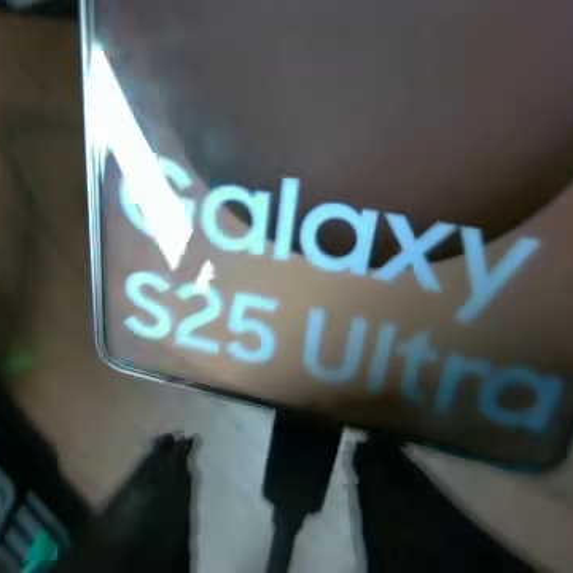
up or down in the picture so the gripper points at the phone up
The phone sideways from the fingers: how far? Measure in cm. Just the number. Use signs: + is right. +2.7
